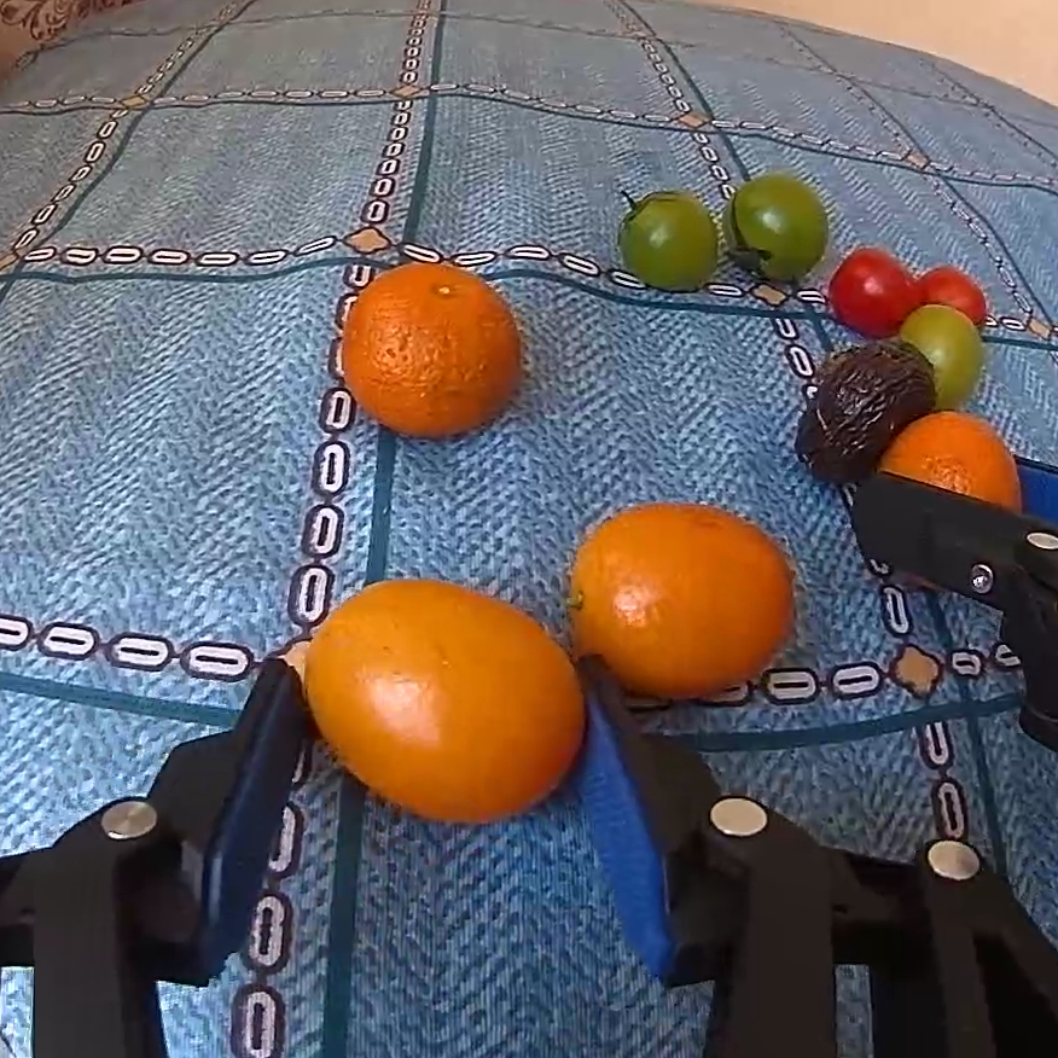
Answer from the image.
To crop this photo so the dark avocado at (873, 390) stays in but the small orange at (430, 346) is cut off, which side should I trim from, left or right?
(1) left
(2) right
1
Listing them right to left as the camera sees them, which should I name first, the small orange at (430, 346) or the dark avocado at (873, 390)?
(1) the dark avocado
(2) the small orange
1
